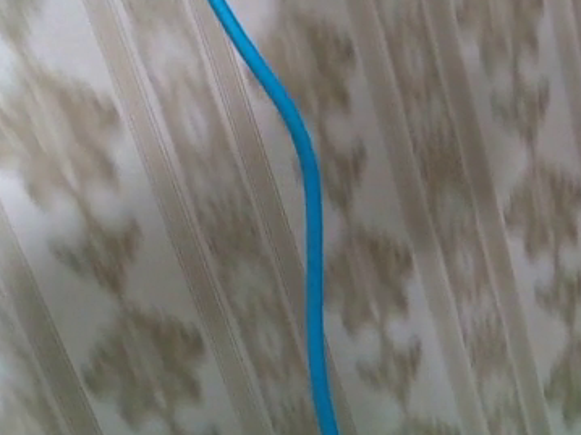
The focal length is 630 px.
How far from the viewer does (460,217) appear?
41.1cm

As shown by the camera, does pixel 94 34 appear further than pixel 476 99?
No

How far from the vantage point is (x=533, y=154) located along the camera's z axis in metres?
0.422

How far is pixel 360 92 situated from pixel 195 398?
0.208 metres

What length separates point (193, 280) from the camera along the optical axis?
0.368 m

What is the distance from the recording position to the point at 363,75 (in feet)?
1.275

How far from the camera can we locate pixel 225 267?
0.373 m

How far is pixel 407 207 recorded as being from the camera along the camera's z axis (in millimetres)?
401

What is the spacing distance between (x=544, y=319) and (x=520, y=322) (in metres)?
0.021

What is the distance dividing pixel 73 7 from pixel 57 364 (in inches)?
7.42

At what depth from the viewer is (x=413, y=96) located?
0.398 metres

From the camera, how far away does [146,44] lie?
0.356 meters

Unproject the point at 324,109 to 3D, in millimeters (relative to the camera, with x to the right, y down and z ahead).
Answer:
(21, -64, 383)

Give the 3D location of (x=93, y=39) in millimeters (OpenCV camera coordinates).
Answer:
(-102, -92, 350)

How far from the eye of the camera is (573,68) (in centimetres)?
42.7

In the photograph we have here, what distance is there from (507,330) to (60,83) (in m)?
0.317

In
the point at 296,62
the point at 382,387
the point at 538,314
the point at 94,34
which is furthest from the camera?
the point at 538,314

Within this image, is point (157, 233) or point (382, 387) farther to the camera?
point (382, 387)

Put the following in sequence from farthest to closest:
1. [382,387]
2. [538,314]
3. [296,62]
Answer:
1. [538,314]
2. [382,387]
3. [296,62]

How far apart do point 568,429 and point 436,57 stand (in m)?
0.288

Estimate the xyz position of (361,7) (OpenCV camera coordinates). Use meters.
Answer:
(0.043, -0.124, 0.386)

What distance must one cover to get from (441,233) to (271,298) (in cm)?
12.0

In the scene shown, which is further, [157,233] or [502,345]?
[502,345]
